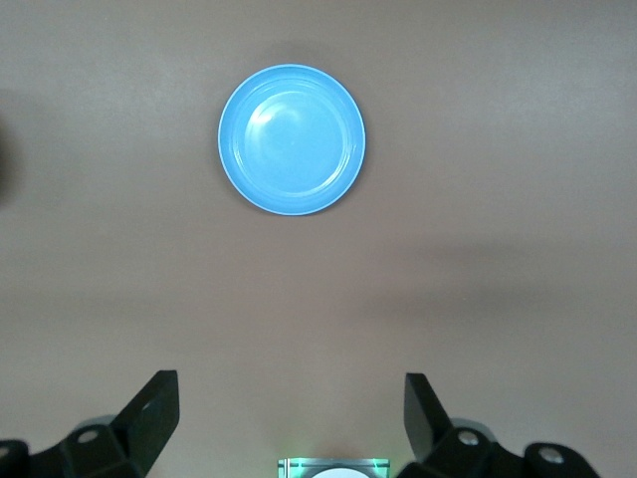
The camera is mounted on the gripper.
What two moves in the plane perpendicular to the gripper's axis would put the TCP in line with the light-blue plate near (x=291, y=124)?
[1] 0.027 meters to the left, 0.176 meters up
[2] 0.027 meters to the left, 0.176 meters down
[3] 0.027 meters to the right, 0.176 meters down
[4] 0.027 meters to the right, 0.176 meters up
[1]

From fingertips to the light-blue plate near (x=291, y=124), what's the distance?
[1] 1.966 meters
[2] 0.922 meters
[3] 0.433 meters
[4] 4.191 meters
[3]

